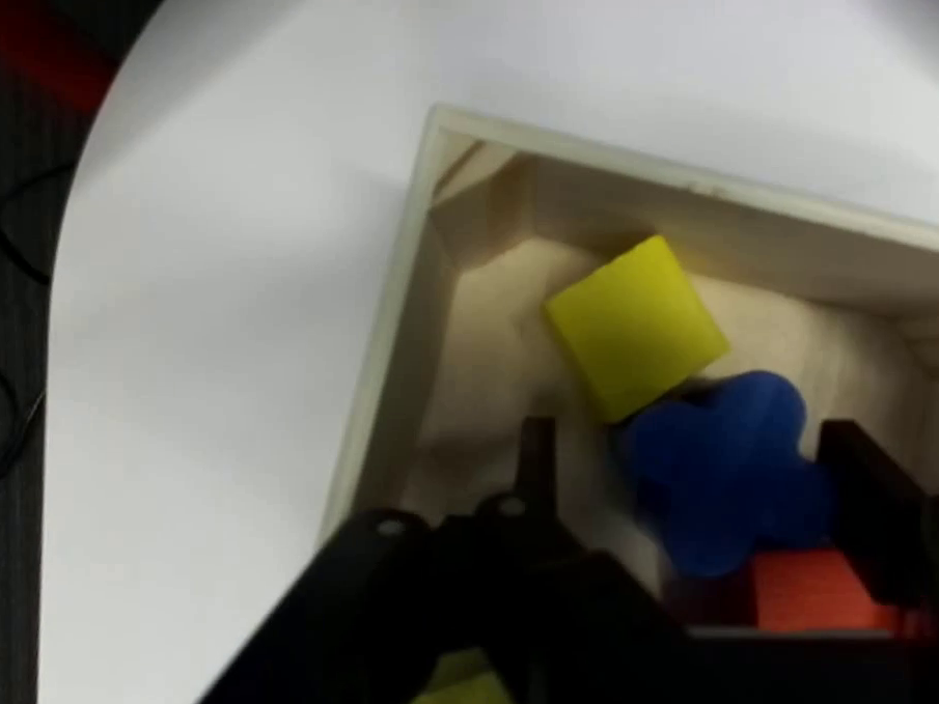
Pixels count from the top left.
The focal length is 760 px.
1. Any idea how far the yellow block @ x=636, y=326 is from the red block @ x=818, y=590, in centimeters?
6.5 cm.
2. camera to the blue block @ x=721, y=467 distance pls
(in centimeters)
15.3 cm.
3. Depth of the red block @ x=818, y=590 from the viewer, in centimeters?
15.3 cm.
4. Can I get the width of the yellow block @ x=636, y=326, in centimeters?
3.1 cm.
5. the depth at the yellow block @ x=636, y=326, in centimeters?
16.0 cm.
